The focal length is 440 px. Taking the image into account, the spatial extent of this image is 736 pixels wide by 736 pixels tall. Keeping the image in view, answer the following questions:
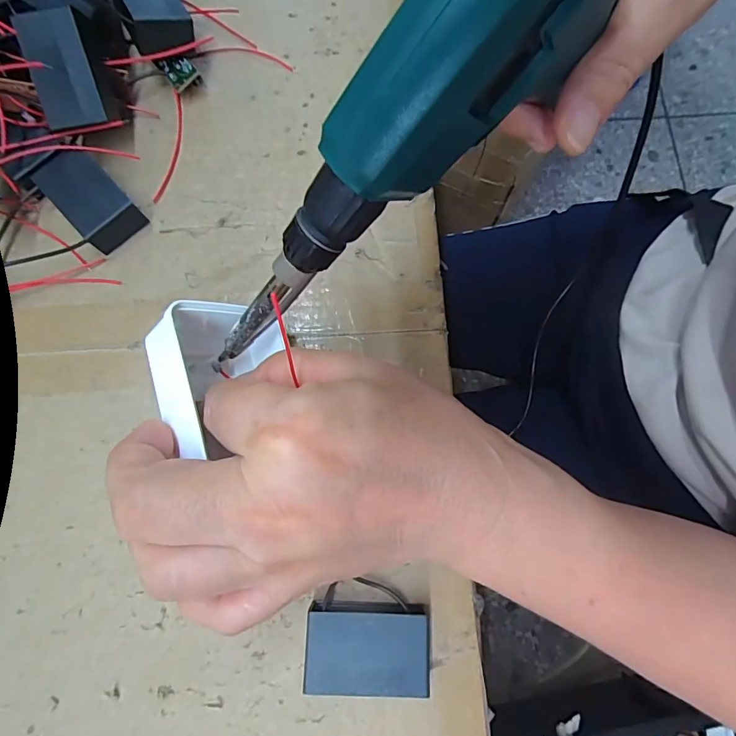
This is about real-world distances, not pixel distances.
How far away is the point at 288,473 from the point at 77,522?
0.137 m

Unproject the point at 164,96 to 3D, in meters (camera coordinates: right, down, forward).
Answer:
(-0.114, -0.152, 0.247)

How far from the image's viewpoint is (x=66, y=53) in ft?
0.675

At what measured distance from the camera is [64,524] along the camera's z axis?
0.195 metres

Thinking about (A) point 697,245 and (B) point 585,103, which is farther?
(A) point 697,245

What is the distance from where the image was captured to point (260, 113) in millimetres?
246

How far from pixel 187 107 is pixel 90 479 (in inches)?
7.96

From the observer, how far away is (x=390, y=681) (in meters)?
0.166

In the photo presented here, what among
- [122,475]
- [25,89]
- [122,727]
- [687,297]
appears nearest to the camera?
[122,475]

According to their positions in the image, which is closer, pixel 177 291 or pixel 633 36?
pixel 633 36

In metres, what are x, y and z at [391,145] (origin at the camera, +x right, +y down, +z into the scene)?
(0.006, -0.056, 0.111)

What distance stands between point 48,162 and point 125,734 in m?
0.258

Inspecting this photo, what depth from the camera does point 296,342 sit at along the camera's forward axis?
21.3 centimetres

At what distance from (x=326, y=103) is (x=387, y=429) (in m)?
0.203

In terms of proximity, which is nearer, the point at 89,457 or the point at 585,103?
the point at 585,103

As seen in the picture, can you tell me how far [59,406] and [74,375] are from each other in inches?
0.62

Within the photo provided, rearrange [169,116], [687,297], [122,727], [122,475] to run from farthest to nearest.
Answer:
[687,297]
[169,116]
[122,727]
[122,475]

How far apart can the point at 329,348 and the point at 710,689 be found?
0.205 metres

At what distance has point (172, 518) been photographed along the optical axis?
12.0 centimetres

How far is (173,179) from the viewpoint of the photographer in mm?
233

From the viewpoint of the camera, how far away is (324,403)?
0.129 meters

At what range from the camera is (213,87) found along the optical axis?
250 mm

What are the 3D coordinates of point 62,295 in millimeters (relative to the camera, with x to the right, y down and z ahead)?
(-152, -36, 220)
